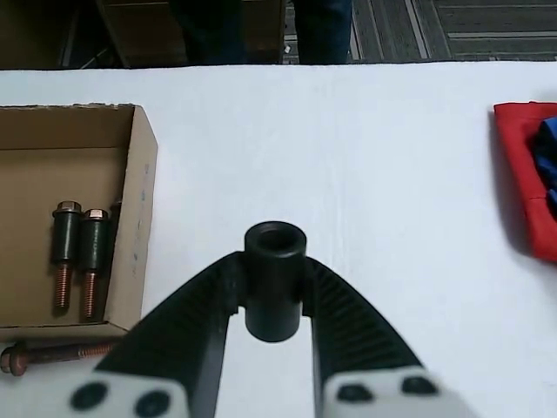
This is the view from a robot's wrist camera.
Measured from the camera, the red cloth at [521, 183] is 309 mm away.
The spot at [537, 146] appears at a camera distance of 323 mm.
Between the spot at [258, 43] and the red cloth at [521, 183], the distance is 1208 mm.
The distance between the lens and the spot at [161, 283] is 282 mm.
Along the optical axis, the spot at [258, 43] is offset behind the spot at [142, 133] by 1060 mm.
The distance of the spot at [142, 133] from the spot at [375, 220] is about 189 mm.
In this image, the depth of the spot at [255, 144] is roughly 337 mm.
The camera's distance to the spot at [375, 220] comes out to 309 mm.
